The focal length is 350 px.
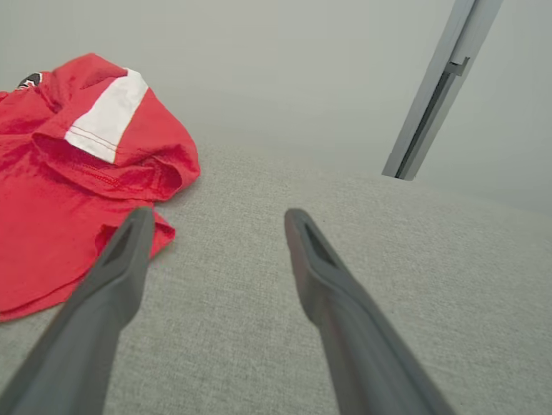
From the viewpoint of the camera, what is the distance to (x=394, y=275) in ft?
0.931

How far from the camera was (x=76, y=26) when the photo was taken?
0.655 m

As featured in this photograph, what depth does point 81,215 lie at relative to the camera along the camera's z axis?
25.5 cm

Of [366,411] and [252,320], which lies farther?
[252,320]

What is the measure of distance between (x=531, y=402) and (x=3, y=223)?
0.359 m

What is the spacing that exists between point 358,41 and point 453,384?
1.966ft

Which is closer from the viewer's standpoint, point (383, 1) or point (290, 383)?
point (290, 383)

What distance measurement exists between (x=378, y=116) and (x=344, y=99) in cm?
7.7

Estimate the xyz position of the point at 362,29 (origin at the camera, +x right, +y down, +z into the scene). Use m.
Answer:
(0.157, -0.323, 0.642)

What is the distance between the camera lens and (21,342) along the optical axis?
6.80 inches

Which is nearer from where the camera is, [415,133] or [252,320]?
[252,320]

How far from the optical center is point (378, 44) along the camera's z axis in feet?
2.141

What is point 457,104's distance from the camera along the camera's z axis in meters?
0.710

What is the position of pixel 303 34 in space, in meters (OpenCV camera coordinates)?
(0.052, -0.323, 0.650)

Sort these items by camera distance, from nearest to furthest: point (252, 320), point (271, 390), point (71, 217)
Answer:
point (271, 390)
point (252, 320)
point (71, 217)

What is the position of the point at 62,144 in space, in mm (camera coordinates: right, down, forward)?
(-176, -52, 267)

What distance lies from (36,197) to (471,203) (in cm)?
46.9

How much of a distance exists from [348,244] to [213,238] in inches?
4.54

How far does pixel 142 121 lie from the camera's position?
1.065ft

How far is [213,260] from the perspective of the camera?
253 millimetres

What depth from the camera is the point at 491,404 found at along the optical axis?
21.3 cm

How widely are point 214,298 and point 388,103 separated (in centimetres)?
60.6

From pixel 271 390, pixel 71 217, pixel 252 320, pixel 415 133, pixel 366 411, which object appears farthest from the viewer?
pixel 415 133
